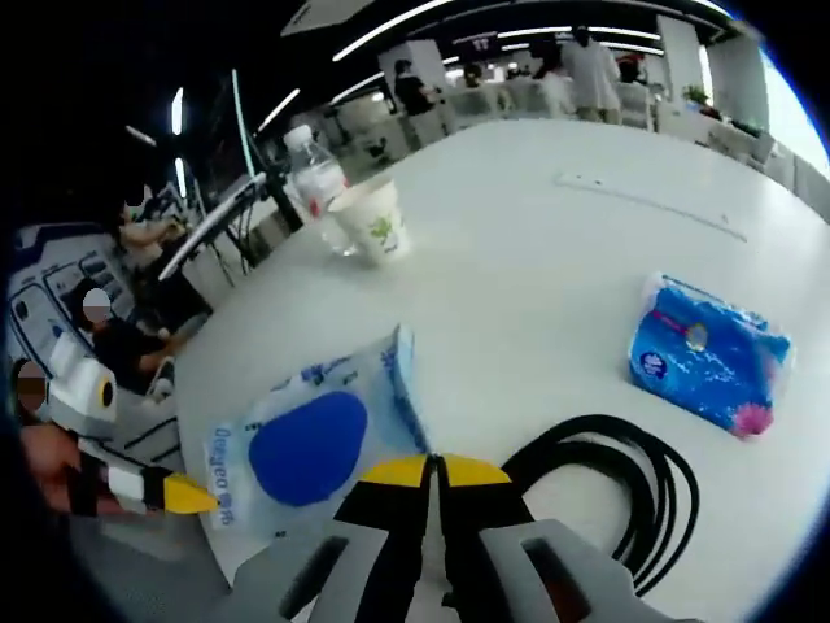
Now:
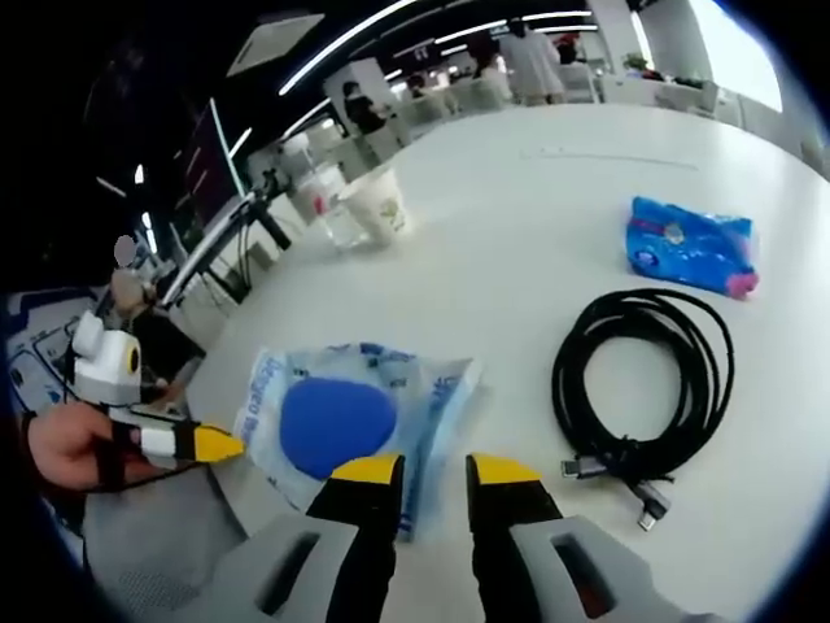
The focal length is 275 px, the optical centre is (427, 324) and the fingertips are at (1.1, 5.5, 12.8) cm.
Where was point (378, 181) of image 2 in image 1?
[373, 195]
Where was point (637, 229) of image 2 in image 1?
[654, 323]
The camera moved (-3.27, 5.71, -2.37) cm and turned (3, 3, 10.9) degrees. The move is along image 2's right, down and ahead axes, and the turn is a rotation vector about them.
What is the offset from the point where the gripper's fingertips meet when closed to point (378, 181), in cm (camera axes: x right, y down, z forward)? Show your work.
In image 1: (373, 195)
Lens distortion: too large to triangulate
Depth by eye: about 25.6 cm
Right of the camera: about -5.1 cm
Down from the camera: about -15.0 cm
Offset = (right, down, depth) - fingertips = (-5.1, -15.0, 25.6) - (1.1, 5.5, 12.8) = (-6.2, -20.5, 12.8) cm
If I closed now, would that point be between the fingertips? no
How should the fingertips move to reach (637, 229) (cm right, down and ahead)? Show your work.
In image 1: (654, 323)
Lens distortion: too large to triangulate
Depth by eye: about 16.6 cm
Right of the camera: about 17.1 cm
Down from the camera: about -7.8 cm
Offset = (right, down, depth) - fingertips = (17.1, -7.8, 16.6) - (1.1, 5.5, 12.8) = (16.0, -13.3, 3.8) cm
If I closed now, would that point be between the fingertips? no
